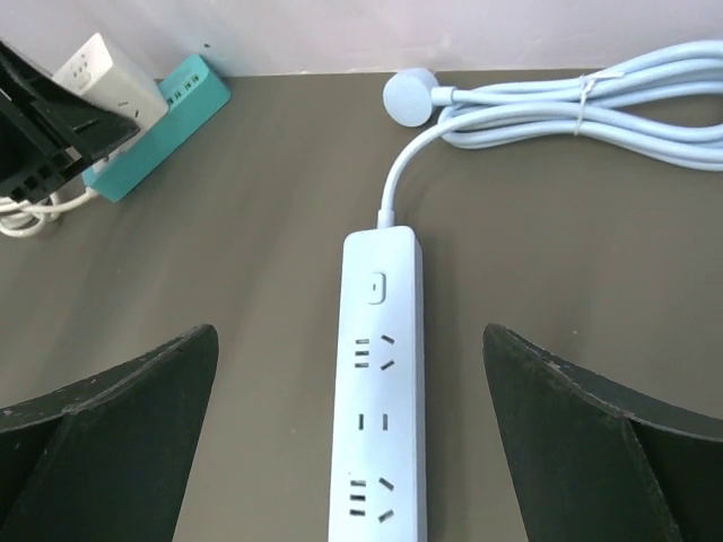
The pale power strip @ (379, 384), compared to the teal strip @ (158, 130), appears on the right side in the image.
The photo shows the pale power strip @ (379, 384), relative to the cube @ (102, 72), on the right.
In this shot, the vertical image direction of the pale power strip @ (379, 384) with respect to the teal strip @ (158, 130) is down.
the depth move for the teal strip @ (158, 130) to reach the pale power strip @ (379, 384), relative to the camera, is closer
The pale power strip @ (379, 384) is the target; the vertical direction the cube @ (102, 72) needs to travel in the image is down.
Against the cube @ (102, 72), in depth from the camera, the pale power strip @ (379, 384) is closer.
